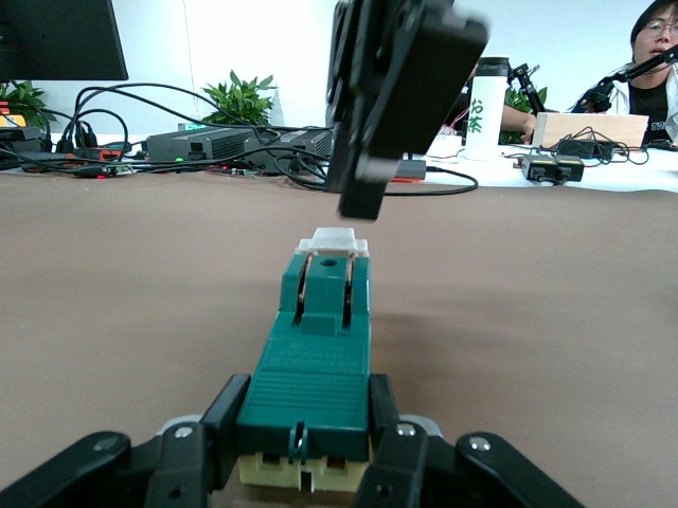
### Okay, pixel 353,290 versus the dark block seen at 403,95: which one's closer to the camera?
the dark block seen at 403,95

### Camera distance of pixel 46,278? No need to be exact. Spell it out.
thirty centimetres

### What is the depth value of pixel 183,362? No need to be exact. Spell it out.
twenty-one centimetres

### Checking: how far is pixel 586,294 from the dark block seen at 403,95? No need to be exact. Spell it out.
twenty-one centimetres

